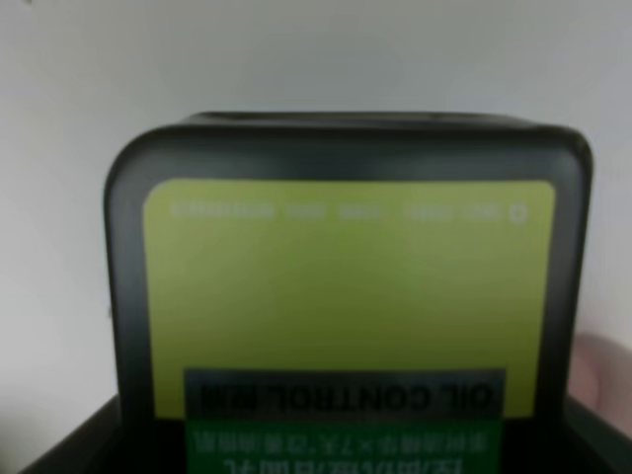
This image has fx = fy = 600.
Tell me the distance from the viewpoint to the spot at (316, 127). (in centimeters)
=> 8.0 cm, roughly.
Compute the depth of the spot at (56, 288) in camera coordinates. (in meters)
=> Somewhere near 0.222 m.
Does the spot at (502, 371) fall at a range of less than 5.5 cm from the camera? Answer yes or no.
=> No
